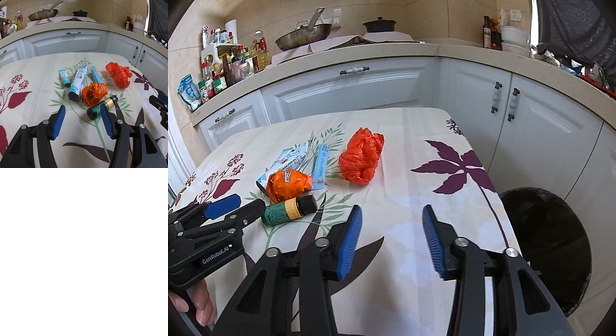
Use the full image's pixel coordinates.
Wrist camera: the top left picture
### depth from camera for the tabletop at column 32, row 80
20.7 centimeters

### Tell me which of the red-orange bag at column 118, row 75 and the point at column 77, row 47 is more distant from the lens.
The point at column 77, row 47

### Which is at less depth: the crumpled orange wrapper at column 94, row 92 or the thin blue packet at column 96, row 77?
The crumpled orange wrapper

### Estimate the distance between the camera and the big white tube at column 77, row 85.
15.8 centimeters

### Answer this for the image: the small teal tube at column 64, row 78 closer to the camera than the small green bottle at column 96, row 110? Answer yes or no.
No

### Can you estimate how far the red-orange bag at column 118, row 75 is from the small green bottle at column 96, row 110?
11.6 centimeters

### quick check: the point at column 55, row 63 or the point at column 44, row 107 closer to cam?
The point at column 44, row 107

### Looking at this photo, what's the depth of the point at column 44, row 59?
31.3 centimeters

